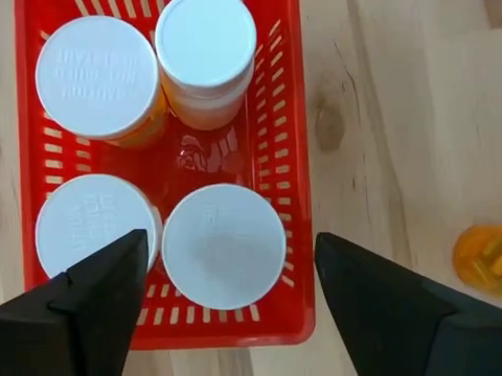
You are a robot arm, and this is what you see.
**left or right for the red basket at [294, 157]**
It's right for the red basket at [294, 157].

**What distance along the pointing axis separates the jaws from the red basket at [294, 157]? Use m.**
Close to 0.03 m.

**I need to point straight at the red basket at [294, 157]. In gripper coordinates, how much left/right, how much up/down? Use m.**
Go 0.02 m to the right and 0.02 m up.

